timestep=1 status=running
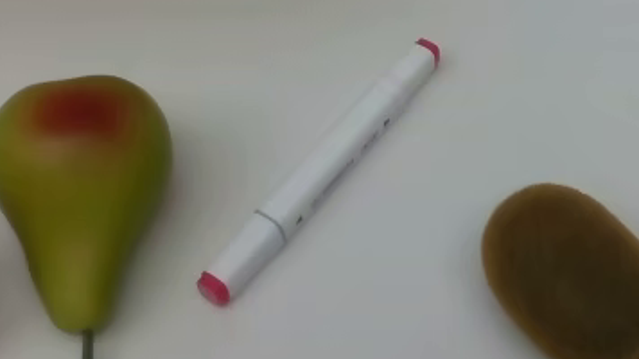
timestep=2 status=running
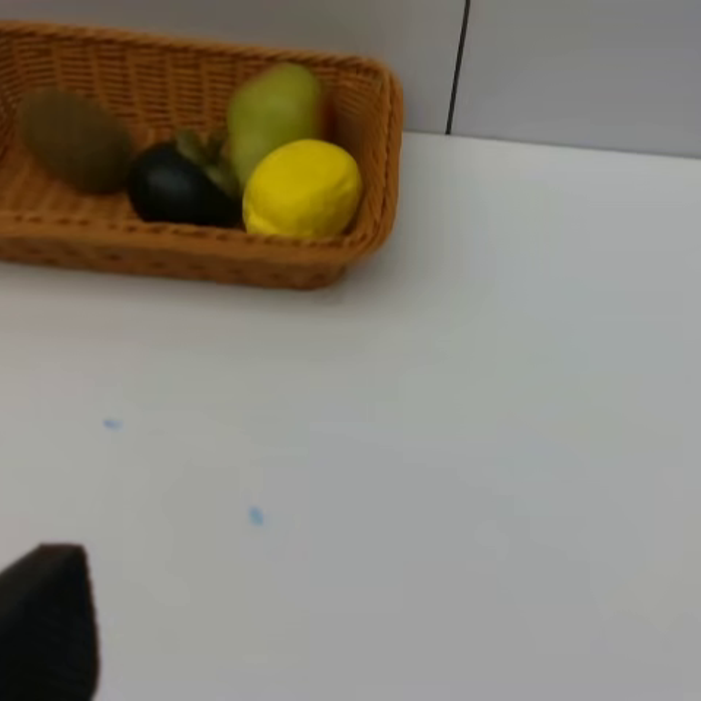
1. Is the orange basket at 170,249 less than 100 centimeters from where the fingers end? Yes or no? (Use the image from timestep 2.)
yes
